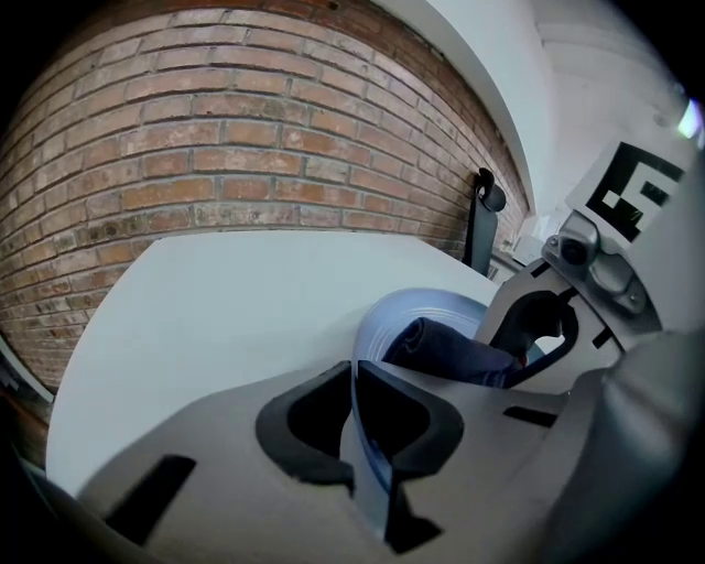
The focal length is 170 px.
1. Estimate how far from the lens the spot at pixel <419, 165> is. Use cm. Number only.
48.0
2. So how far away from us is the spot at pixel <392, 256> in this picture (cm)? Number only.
39.7
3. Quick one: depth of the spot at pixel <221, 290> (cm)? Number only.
17.7
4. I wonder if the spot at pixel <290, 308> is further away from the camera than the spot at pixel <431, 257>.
No.
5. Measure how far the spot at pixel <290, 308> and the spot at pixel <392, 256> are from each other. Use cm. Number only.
28.8
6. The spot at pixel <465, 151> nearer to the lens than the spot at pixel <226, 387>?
No.
